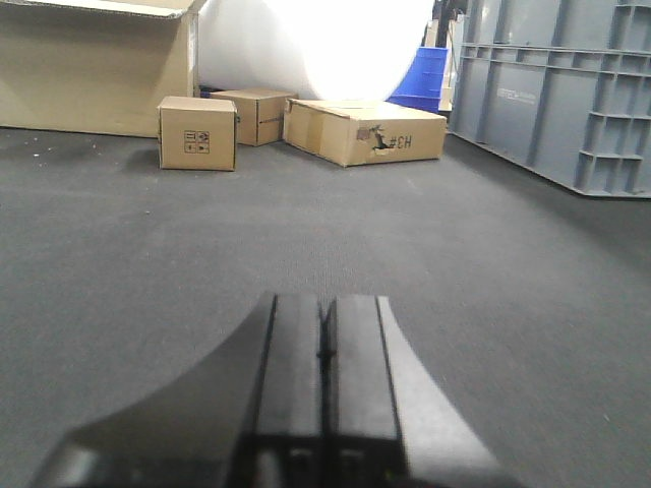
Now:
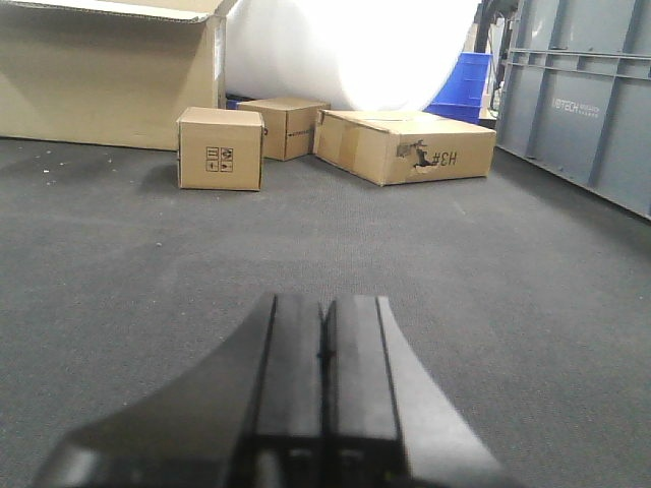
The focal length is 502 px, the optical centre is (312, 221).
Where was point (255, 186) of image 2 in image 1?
[230, 166]
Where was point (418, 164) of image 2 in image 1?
[377, 147]
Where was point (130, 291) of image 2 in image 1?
[126, 246]
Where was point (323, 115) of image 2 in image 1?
[291, 104]
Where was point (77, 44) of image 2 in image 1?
[61, 38]
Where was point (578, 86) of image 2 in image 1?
[518, 77]
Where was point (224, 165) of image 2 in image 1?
[201, 147]
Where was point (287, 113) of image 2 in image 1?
[257, 102]
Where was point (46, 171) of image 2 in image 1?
[36, 155]
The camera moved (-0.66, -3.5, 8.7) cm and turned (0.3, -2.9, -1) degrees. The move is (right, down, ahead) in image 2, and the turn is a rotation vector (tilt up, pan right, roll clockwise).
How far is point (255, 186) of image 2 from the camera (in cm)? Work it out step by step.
Match in image 1: (230, 166)
Lens distortion: small
Without the rotation = (230, 166) rotated by (-0.3, 2.9, 1) degrees = (257, 168)
Parallax in y = 168 - 186 = -18 px
Pixels from centre = 168 - 221 = -53 px
Depth = (focal length * move down - pixels from centre * move ahead) / parallax = (502 * (-3.5) - (-53) * 8.7) / (-18) = (-1757 - (-461.1)) / (-18) = -1295.9 / (-18) = 72.0 cm
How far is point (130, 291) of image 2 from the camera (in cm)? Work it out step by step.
Match in image 1: (126, 246)
Lens distortion: small
Without the rotation = (126, 246) rotated by (-0.3, 2.9, 1) degrees = (154, 245)
Parallax in y = 245 - 291 = -46 px
Pixels from centre = 245 - 221 = 24 px
Depth = (focal length * move down - pixels from centre * move ahead) / parallax = (502 * (-3.5) - 24 * 8.7) / (-46) = (-1757 - 208.8) / (-46) = -1965.8 / (-46) = 42.7 cm
